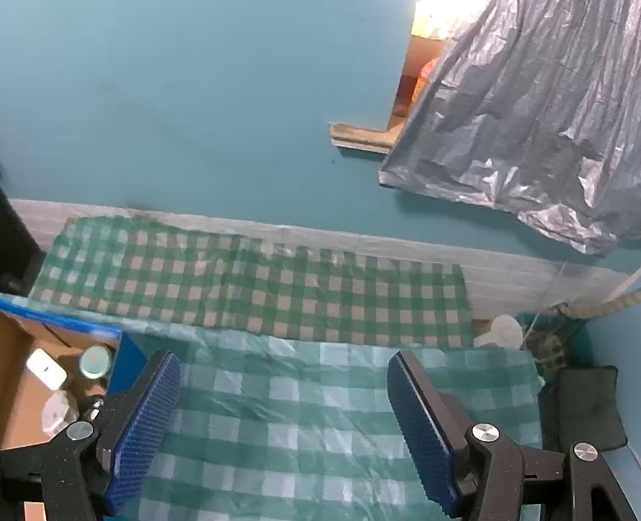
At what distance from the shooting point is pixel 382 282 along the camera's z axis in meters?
0.913

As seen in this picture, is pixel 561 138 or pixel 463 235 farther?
pixel 463 235

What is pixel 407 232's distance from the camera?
90.2 cm

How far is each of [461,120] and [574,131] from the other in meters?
0.222

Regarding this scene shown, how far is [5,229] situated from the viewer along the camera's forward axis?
2.868ft

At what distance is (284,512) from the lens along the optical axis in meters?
0.341

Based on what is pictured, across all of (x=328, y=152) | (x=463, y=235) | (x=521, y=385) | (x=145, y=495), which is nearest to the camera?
(x=145, y=495)

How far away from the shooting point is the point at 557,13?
0.389 m

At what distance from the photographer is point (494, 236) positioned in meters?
0.887

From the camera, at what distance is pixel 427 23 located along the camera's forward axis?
0.556 metres

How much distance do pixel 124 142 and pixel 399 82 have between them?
0.582 m

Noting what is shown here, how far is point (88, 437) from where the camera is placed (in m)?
0.067

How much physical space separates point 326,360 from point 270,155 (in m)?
0.455

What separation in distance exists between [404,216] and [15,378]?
2.707ft

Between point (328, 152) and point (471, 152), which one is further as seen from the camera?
point (328, 152)

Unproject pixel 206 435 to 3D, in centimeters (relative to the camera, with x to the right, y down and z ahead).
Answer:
(-12.7, 20.1, 38.0)

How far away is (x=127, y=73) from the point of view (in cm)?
57.0

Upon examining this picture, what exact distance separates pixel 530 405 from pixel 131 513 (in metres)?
0.524

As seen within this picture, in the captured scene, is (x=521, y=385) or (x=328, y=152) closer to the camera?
(x=521, y=385)

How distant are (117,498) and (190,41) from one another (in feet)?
2.140

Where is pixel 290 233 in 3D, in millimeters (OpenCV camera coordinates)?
(-73, -67, 921)

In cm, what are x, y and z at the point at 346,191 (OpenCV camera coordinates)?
(5.8, -15.0, 80.8)

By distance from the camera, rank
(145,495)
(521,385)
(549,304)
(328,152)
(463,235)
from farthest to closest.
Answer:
1. (549,304)
2. (463,235)
3. (328,152)
4. (521,385)
5. (145,495)
